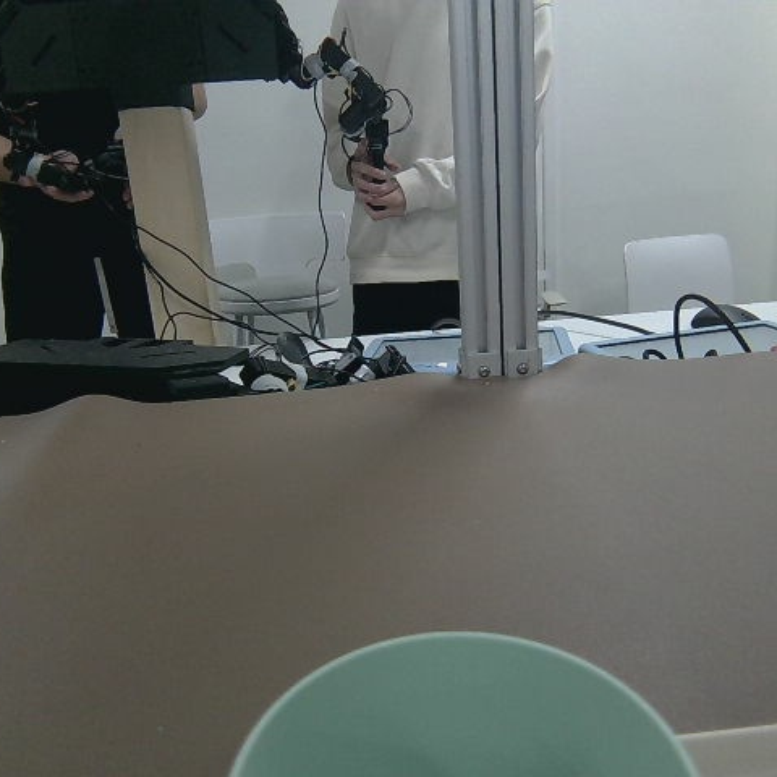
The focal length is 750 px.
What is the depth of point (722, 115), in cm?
244.7
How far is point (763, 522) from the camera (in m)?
0.375
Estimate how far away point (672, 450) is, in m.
0.468
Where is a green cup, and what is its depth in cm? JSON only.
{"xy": [424, 704], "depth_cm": 20.8}
